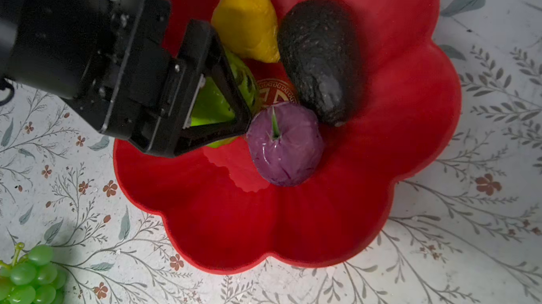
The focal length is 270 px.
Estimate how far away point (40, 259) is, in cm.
24.6
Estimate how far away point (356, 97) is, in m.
0.184
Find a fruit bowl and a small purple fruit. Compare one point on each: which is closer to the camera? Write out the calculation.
Fruit bowl: at (236, 220), depth ≈ 21.7 cm
Small purple fruit: at (286, 145), depth ≈ 18.6 cm
Comparison: 18.6 < 21.7
Closer: small purple fruit
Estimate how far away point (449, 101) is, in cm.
15.8
